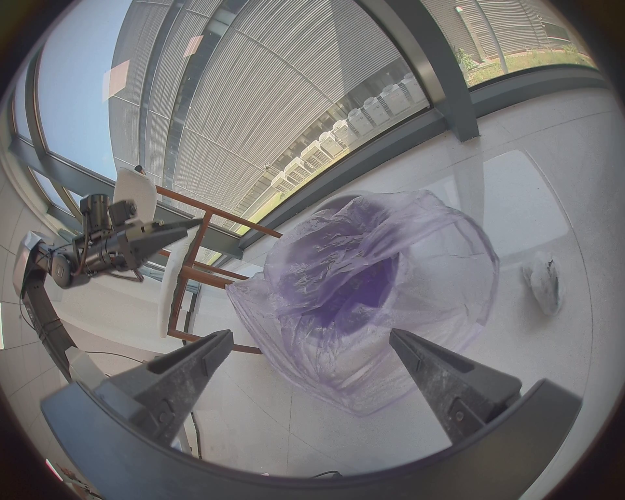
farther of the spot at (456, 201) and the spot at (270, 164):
the spot at (270, 164)
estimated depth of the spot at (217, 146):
58.2cm
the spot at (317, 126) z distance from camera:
49.9cm
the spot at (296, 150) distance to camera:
59.6cm
